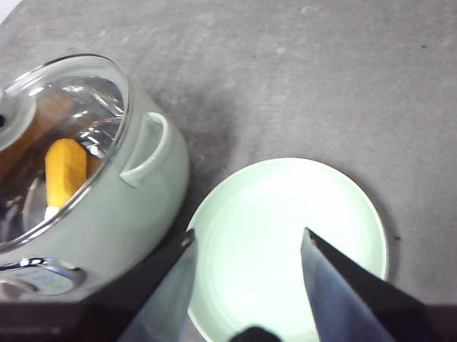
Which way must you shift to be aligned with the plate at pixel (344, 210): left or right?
For the plate at pixel (344, 210), it's right.

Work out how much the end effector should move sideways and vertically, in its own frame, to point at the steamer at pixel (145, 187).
Aligning the claw with the steamer at pixel (145, 187) in the gripper's frame takes 101 mm to the left and 64 mm down.

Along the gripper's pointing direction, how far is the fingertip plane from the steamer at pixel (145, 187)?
Roughly 191 mm ahead of the tips.

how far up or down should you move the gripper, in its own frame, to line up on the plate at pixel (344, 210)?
The gripper's vertical error to the plate at pixel (344, 210), expressed in its own frame, is 87 mm down.

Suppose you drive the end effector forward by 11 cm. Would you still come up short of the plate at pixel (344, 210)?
Yes

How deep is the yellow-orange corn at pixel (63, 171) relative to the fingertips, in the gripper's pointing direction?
Around 251 mm to go.

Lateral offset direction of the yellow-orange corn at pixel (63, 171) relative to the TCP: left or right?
Should be left.

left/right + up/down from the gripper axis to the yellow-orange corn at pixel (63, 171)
Move 210 mm to the left and 70 mm down.

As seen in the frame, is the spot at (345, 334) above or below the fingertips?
In the frame, the spot at (345, 334) is below the fingertips.

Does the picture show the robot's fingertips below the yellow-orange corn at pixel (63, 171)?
Yes.

